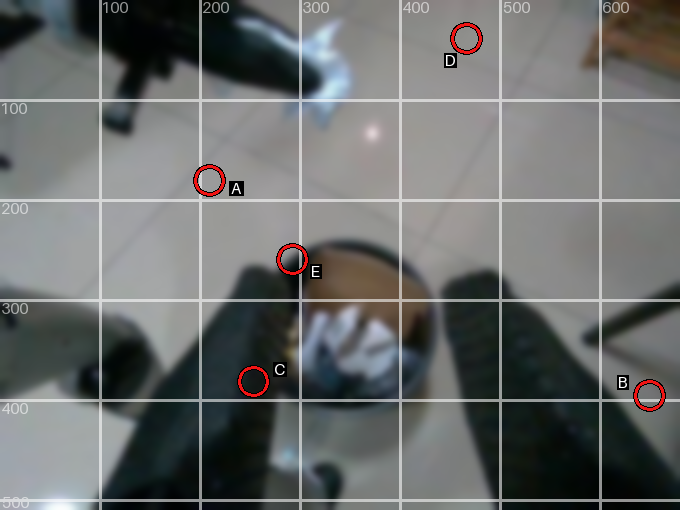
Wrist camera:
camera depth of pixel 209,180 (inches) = 39.2
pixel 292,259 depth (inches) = 24.5
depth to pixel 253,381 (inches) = 2.7
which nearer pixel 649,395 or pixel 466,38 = pixel 649,395
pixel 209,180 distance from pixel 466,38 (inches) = 30.7
